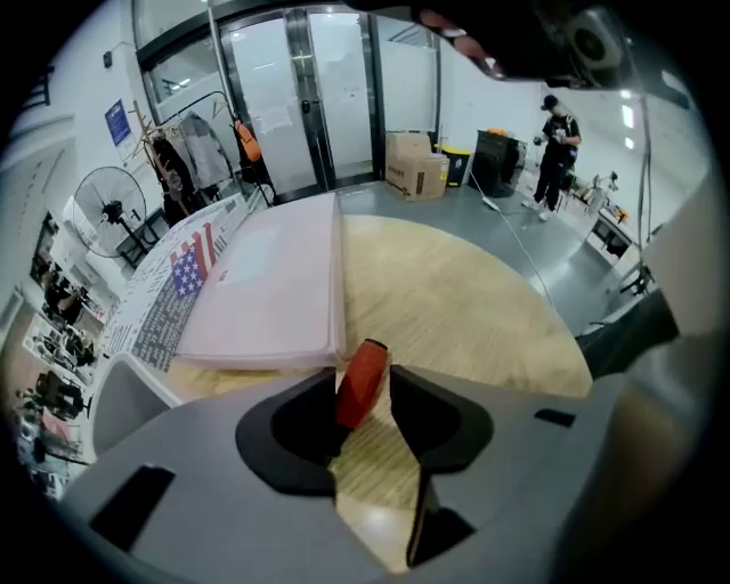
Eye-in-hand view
I need the actual distance from the spot at pixel (225, 184) to the spot at pixel (449, 222), not the on-screen one. (in m)
=> 2.66
I need the actual distance from the spot at pixel (513, 212) to the spot at pixel (355, 207), not the on-screen one. (in m)
=> 1.91
I need the actual distance from the spot at pixel (457, 193) to the spot at pixel (455, 224), not the on-screen one. (in m)
=> 0.82
Work out which of the spot at pixel (455, 224) and the spot at pixel (457, 193) is closer to the camera.
=> spot at pixel (455, 224)
Am I right that the spot at pixel (355, 207) is closer to the camera than the spot at pixel (449, 222), or not? (yes/no)
=> no
Is the spot at pixel (225, 184) less than 0.9 m away from where the picture was taken? (yes/no)
=> no
